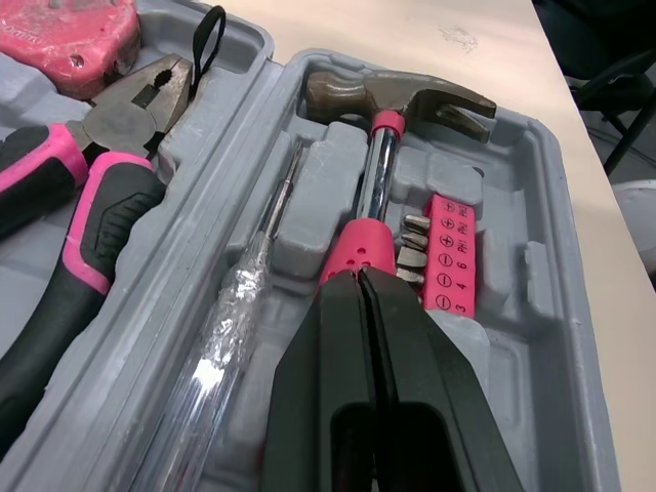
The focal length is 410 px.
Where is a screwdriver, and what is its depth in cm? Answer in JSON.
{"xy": [217, 363], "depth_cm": 9.6}
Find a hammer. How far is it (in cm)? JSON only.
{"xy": [393, 99], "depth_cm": 15.7}
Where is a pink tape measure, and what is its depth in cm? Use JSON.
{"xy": [80, 41], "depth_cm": 14.8}
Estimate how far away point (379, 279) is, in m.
0.091
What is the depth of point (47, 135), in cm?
11.6
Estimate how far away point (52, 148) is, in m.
0.115
